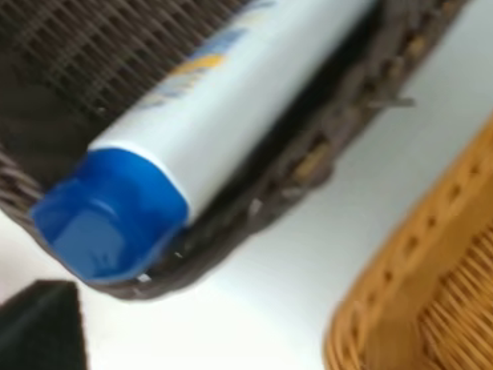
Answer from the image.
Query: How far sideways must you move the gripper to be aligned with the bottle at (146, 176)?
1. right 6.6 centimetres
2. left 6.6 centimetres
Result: 2
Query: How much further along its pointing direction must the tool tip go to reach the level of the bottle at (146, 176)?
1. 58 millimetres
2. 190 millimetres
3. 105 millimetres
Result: 3
